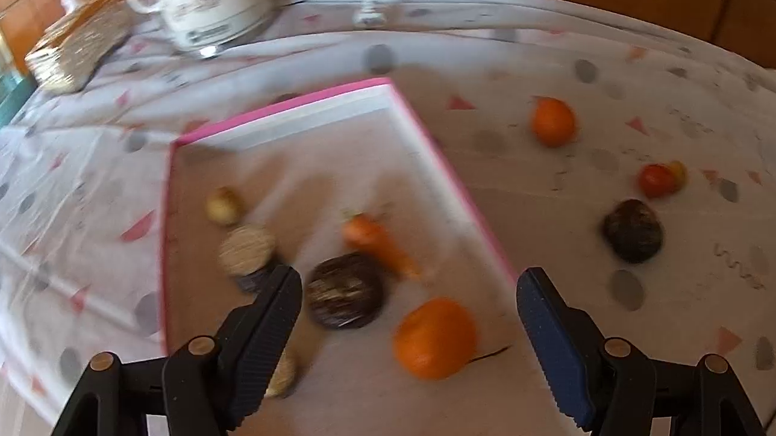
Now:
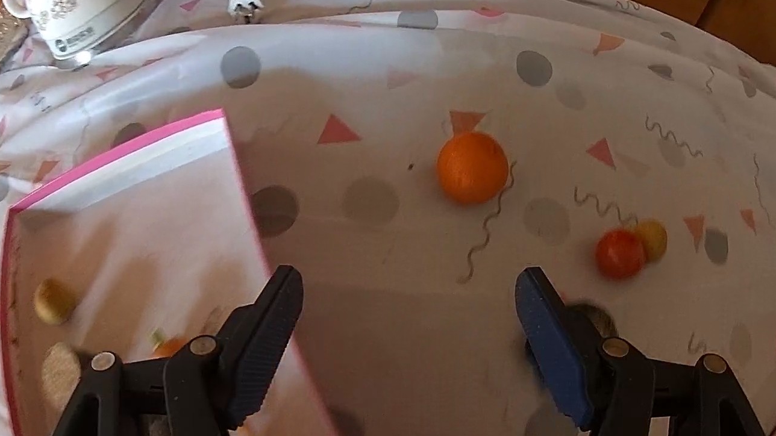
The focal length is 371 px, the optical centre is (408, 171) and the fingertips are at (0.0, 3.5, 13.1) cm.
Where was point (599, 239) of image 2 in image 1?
[640, 172]
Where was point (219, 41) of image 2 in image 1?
[360, 40]
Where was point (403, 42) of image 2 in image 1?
[497, 50]
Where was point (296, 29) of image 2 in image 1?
[420, 36]
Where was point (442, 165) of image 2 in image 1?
[537, 120]
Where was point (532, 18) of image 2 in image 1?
[583, 36]
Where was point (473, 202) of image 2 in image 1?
[556, 146]
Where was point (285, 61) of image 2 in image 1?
[414, 58]
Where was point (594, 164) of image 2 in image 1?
[633, 132]
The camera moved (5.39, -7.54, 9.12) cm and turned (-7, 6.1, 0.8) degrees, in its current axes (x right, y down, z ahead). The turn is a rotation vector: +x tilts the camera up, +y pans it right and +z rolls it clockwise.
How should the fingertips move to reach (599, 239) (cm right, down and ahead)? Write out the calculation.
Same point in image 1: (640, 172)
Lens distortion: too large to triangulate
Estimated depth ≈ 20.0 cm
Right of the camera ≈ 11.5 cm
Down from the camera ≈ 4.1 cm
Offset = (right, down, depth) - fingertips = (11.5, 4.1, 20.0) - (0.0, 3.5, 13.1) = (11.5, 0.6, 6.9) cm
Between the fingers? no
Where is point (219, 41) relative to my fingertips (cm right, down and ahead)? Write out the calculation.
Same point in image 1: (360, 40)
Lens distortion: too large to triangulate
Estimated depth ≈ 23.1 cm
Right of the camera ≈ -13.6 cm
Down from the camera ≈ -9.4 cm
Offset = (right, down, depth) - fingertips = (-13.6, -9.4, 23.1) - (0.0, 3.5, 13.1) = (-13.6, -12.9, 10.0) cm
Between the fingers? no
